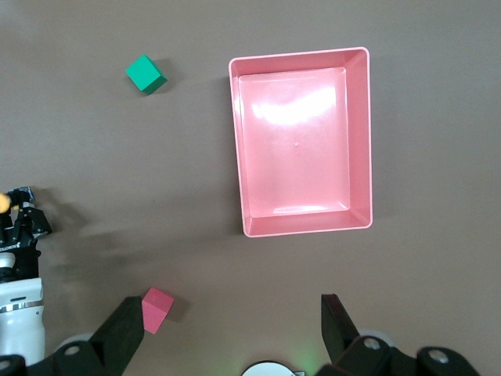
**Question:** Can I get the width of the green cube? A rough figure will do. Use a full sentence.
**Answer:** From the image, the width of the green cube is estimated at 5 cm.

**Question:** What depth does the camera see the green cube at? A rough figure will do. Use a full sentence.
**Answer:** Looking through the camera, the green cube is about 57 cm away.

